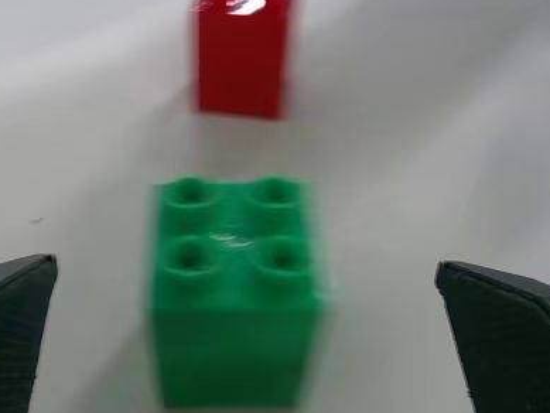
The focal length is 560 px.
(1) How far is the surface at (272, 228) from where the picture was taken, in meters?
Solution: Around 0.116 m.
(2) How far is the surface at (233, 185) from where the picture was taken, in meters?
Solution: Around 0.125 m.
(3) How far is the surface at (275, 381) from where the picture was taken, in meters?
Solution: Around 0.119 m.
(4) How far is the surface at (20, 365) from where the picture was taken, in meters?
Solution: Around 0.077 m.
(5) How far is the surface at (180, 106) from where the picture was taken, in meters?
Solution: Around 0.221 m.
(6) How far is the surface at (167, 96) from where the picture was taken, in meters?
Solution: Around 0.224 m.
